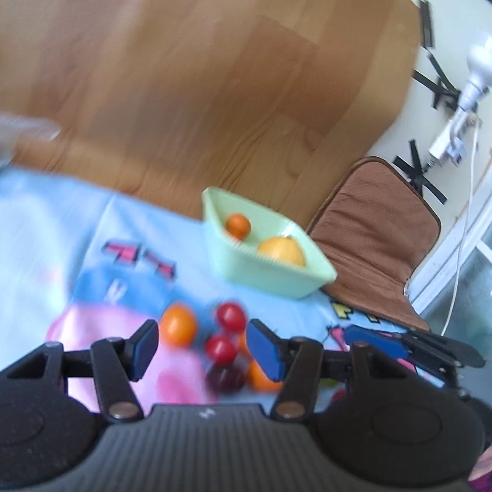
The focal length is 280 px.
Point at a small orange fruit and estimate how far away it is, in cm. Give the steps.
Location: (238, 226)
Opposite edges: (227, 217), (249, 233)
Span in pixels = sqrt((249 - 227)^2 + (233 - 217)^2) = 27 px
Real span ≈ 3.7 cm
Distance = focal length * real span / span in pixels = 280 * 3.7 / 27 = 38.4 cm
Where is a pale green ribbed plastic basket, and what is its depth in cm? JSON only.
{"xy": [236, 262], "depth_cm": 29.4}
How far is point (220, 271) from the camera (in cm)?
31.4
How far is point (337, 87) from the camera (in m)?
0.322
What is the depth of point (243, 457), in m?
0.045
